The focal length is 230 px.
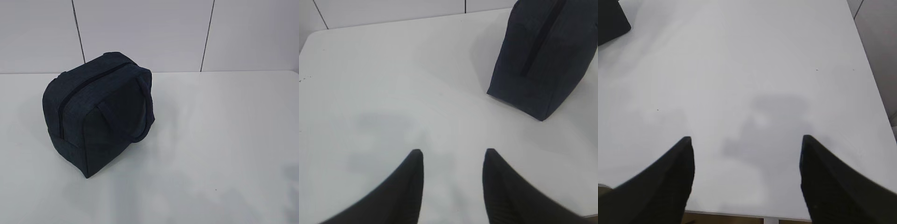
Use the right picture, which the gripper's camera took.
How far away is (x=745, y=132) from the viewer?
0.38m

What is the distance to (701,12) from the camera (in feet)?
1.83

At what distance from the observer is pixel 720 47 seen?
1.612 feet

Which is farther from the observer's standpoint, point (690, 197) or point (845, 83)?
point (845, 83)

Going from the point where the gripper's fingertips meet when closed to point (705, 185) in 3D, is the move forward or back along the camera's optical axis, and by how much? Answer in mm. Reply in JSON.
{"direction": "forward", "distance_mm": 208}

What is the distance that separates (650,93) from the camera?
0.41 m

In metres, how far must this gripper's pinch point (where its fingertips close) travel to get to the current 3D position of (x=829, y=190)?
0.05

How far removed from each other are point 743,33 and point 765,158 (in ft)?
0.98

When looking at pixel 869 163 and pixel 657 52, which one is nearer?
pixel 869 163

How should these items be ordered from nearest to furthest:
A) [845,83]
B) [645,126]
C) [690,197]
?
[690,197] → [645,126] → [845,83]

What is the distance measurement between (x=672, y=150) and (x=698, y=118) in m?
0.29

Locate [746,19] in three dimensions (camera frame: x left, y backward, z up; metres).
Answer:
(0.005, -0.552, 0.201)

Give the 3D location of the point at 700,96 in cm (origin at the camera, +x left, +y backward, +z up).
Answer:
(8.7, -41.6, 1.2)

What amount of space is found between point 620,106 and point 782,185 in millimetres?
296

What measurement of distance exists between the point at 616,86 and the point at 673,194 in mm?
394

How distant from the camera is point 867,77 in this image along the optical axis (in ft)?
1.54

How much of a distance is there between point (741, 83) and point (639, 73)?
0.19m

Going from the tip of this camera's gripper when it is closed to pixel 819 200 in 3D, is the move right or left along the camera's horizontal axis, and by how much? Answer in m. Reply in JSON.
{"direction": "right", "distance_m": 0.030}

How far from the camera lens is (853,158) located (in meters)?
0.37

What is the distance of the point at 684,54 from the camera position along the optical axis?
475mm

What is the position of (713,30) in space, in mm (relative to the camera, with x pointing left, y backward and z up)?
(79, -522, 166)

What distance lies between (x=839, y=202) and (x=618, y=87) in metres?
0.44

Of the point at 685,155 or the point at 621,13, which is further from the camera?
the point at 621,13

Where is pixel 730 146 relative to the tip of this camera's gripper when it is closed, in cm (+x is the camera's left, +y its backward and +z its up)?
(2.7, -24.4, -4.3)

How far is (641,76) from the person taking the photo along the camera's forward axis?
0.43m

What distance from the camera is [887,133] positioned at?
0.40m

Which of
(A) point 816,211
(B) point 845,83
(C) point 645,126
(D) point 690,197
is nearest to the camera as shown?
(A) point 816,211
